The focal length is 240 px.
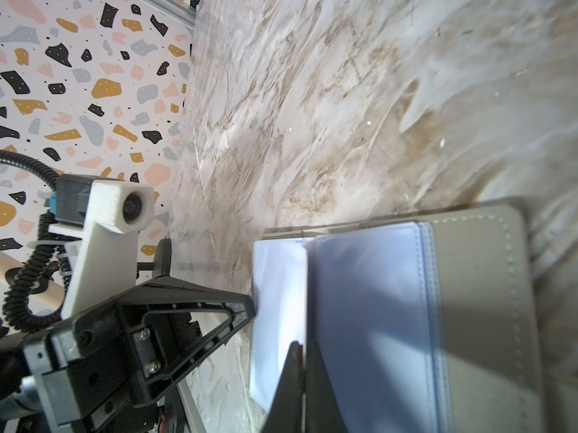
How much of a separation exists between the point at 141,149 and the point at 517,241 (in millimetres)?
739

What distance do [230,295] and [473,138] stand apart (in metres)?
0.153

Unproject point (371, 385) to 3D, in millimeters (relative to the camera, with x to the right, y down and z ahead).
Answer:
(34, 64, 96)

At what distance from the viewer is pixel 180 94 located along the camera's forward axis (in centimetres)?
68.3

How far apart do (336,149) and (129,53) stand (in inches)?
28.54

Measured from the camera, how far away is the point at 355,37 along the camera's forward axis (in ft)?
0.445

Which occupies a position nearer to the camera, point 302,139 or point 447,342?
point 447,342

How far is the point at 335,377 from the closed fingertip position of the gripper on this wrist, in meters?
0.032

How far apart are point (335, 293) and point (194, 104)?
508 millimetres

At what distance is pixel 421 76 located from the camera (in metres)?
0.099

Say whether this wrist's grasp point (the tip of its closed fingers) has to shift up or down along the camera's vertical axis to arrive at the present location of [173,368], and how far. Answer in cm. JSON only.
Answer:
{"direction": "down", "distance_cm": 4.0}

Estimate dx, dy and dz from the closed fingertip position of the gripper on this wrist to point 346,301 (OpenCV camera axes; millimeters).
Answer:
(22, -13, 16)

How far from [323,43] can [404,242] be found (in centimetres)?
13.9

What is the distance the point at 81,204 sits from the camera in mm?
162

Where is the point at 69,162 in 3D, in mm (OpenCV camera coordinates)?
(-485, -112, 571)

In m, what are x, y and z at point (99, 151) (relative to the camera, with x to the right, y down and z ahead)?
(-0.440, -0.144, 0.598)

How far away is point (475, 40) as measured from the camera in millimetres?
83

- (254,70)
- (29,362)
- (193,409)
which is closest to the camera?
(29,362)

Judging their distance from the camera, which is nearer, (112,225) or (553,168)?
(553,168)

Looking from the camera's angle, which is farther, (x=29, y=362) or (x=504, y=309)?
(x=29, y=362)

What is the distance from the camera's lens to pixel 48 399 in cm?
13.3

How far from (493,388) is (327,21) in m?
0.194

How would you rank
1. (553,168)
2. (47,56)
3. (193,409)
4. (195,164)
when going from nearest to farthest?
(553,168), (193,409), (195,164), (47,56)

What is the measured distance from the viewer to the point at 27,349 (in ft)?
0.437

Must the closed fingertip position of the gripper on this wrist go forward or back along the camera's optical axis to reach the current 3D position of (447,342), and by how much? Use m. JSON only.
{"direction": "back", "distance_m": 0.019}

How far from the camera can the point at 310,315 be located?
0.128 meters

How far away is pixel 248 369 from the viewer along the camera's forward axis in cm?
19.2
